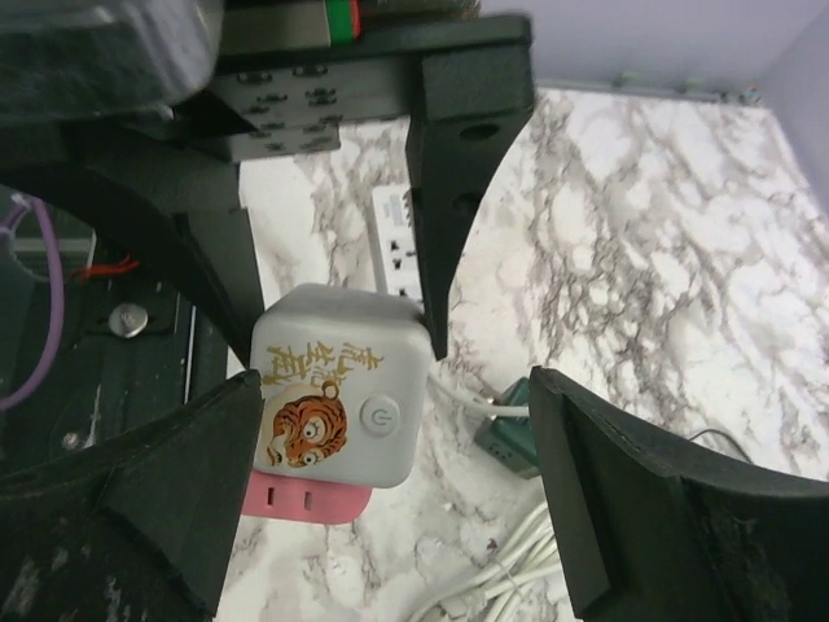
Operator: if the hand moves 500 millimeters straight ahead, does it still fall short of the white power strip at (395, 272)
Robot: no
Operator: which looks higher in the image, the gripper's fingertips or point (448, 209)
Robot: point (448, 209)
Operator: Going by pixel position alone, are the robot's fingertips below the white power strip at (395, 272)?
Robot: yes
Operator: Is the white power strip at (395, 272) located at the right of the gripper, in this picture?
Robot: no
